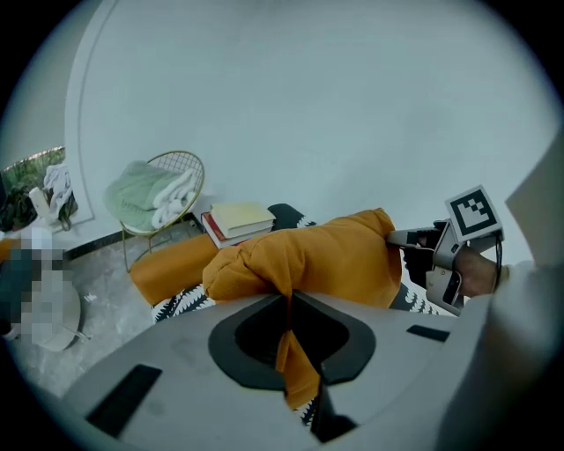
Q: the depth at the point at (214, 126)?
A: Approximately 85.8 centimetres.
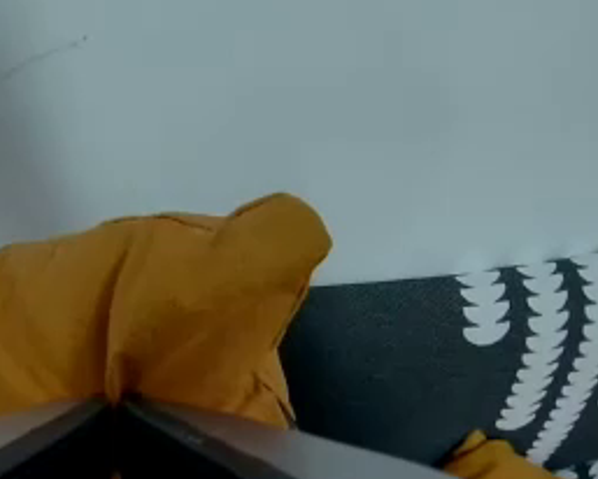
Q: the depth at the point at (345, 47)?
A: Approximately 23.8 centimetres.
